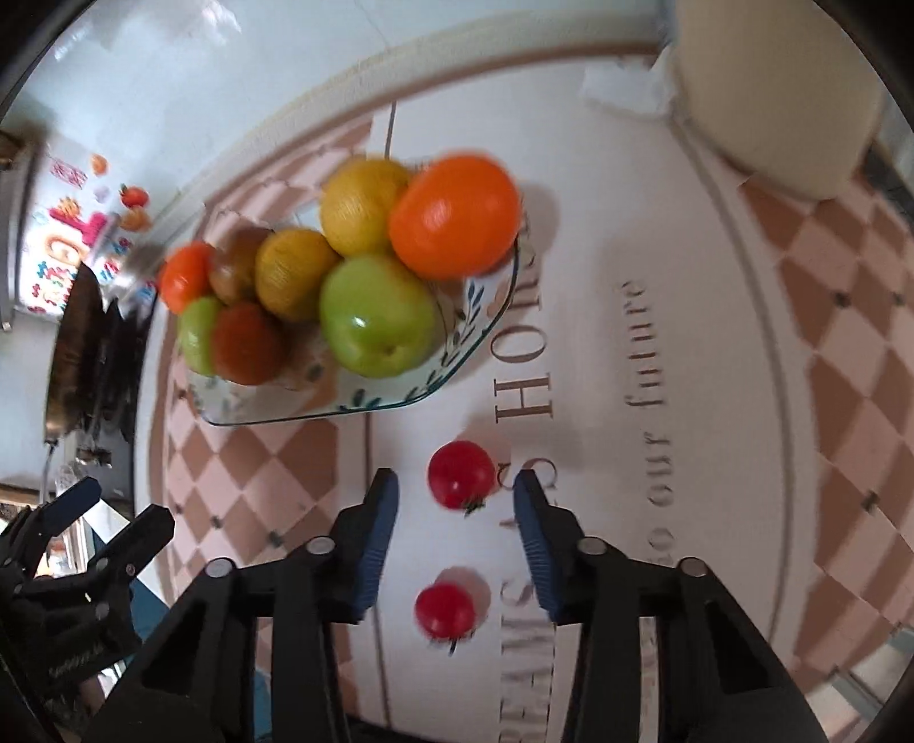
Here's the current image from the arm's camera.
- Is the green apple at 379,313 narrow enough for the fingers, given they open to 0.1 m?
= Yes.
- Could you work out how the lemon at 293,259 must move to reach the green apple at 379,313, in terms of the camera's left/right, up/down and forward/back? [metres] Count left and down and forward as positive.
= [-0.057, +0.040, -0.027]
